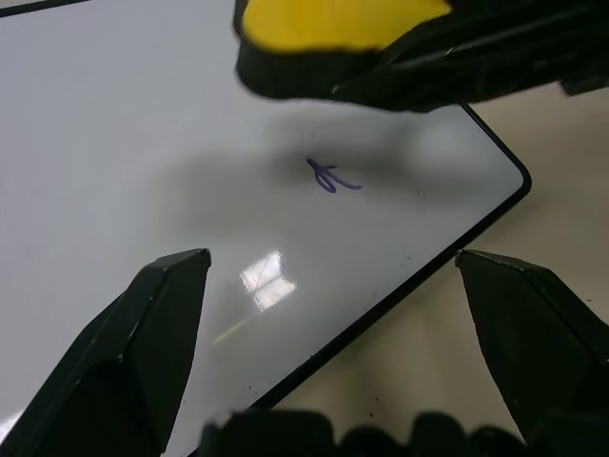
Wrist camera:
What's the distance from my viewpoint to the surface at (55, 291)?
12.5 cm

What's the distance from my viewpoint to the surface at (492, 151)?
19.1 cm

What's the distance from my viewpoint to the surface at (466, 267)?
10.1 cm

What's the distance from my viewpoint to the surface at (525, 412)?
7.4 cm

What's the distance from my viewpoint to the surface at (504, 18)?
8.2 cm

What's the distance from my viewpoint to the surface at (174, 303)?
7.6 cm

